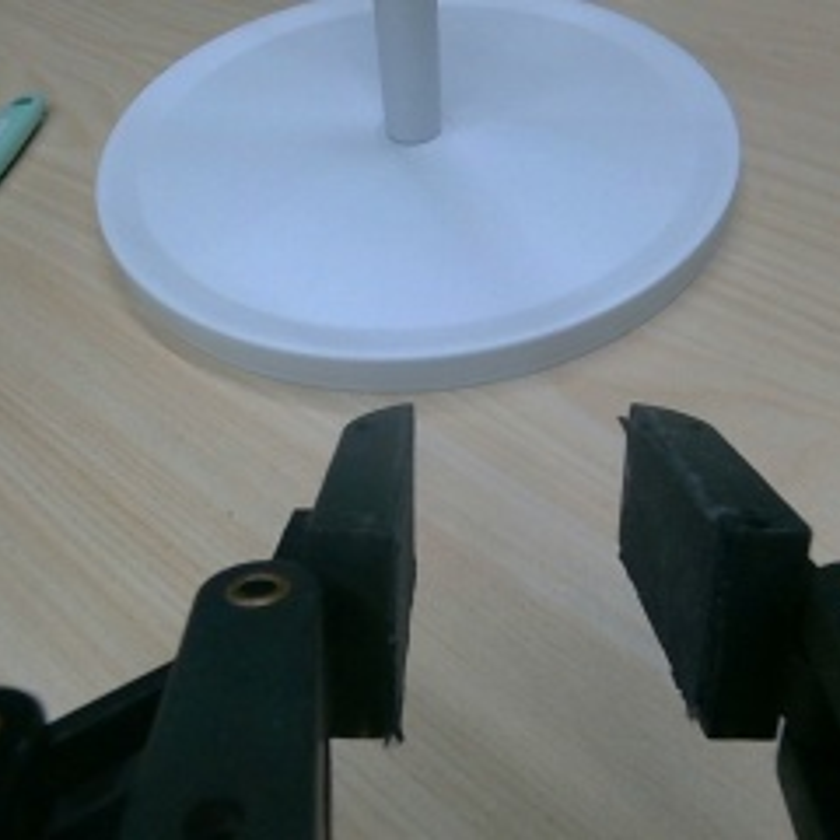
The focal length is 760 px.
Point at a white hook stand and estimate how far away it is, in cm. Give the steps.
Position in the image: (397, 225)
Opposite edges: (99, 196), (729, 196)
Size in the image = 729 - 99 = 630 px
Actual size ~ 19.3 cm
Distance = focal length * actual size / size in the image = 760 * 19.3 / 630 = 23.3 cm
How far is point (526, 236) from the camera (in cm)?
21.7
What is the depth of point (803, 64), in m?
0.285
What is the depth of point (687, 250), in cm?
20.8
